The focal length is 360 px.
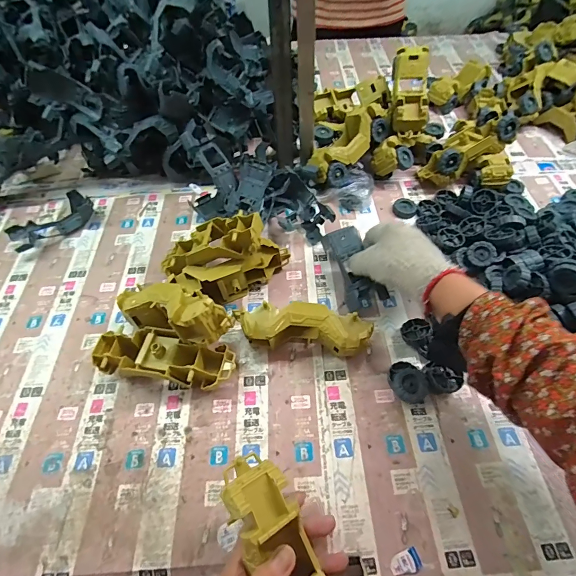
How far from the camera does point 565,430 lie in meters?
0.276

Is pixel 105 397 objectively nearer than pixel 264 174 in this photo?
Yes

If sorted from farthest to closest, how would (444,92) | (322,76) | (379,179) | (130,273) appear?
(322,76) → (444,92) → (379,179) → (130,273)

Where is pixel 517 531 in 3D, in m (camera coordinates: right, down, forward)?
(0.230, 0.244, 0.357)

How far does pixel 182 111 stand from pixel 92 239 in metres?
0.267

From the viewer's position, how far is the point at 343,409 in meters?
0.426

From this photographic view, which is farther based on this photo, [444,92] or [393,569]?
[444,92]

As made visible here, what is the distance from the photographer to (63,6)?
60.1 centimetres

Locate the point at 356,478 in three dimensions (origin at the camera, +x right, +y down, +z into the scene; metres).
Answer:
(0.074, 0.205, 0.386)

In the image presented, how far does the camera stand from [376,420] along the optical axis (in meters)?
0.419

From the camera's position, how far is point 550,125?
2.331 ft

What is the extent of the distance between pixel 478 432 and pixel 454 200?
0.377 metres

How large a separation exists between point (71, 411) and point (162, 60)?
550mm

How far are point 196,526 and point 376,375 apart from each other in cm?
26.0

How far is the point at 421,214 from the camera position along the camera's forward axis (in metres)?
0.602

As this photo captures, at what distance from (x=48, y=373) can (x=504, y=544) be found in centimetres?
56.4

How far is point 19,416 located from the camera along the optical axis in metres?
0.443

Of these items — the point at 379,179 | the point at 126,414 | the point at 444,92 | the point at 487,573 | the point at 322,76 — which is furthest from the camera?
the point at 322,76

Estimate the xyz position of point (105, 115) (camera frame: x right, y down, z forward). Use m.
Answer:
(-0.301, -0.284, 0.589)

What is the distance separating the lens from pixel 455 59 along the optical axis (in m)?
0.896

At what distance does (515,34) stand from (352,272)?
2.740ft

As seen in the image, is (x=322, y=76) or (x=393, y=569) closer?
(x=393, y=569)

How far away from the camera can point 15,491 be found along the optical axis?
39.5 cm
